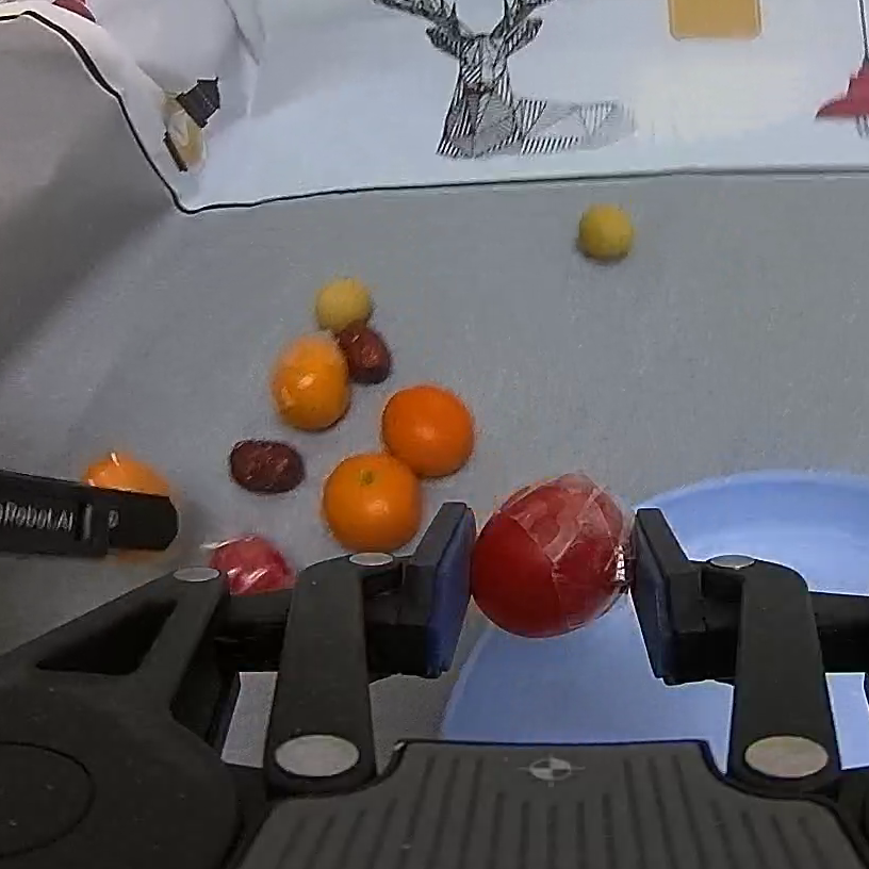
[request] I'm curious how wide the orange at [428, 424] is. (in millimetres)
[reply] about 36 mm
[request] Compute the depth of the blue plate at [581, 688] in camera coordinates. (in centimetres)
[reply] about 23.6 cm
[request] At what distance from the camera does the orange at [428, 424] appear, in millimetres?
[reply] about 303 mm
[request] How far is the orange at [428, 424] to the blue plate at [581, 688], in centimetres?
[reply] about 11.8 cm
